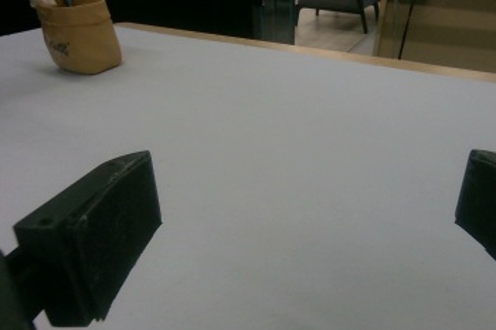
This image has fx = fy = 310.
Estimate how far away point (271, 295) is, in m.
0.151
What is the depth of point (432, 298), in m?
0.148
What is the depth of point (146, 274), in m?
0.160
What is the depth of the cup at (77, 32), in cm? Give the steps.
Actual span ≈ 8.1 cm
Endpoints: (46, 43), (110, 21)
Span in pixels = √((110 − 46)² + (43 − 21)²) = 68 px
Distance from the camera = focal length × actual span / span in pixels = 310 × 8.1 / 68 = 36.9 cm
